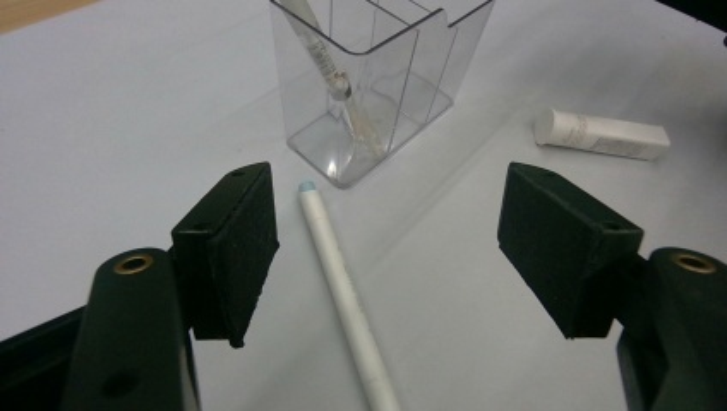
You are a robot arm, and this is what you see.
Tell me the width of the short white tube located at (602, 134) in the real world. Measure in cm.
The real-world width of the short white tube located at (602, 134) is close to 2.6 centimetres.
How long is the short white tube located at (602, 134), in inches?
The estimate for the length of the short white tube located at (602, 134) is 3.7 inches.
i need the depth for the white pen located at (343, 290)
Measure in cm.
Looking through the camera, the white pen located at (343, 290) is about 19.7 centimetres away.
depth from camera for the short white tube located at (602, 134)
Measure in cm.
The z-distance from the camera to the short white tube located at (602, 134) is 26.1 centimetres.
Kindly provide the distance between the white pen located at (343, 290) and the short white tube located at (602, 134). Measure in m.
The straight-line distance between the white pen located at (343, 290) and the short white tube located at (602, 134) is 0.213 metres.
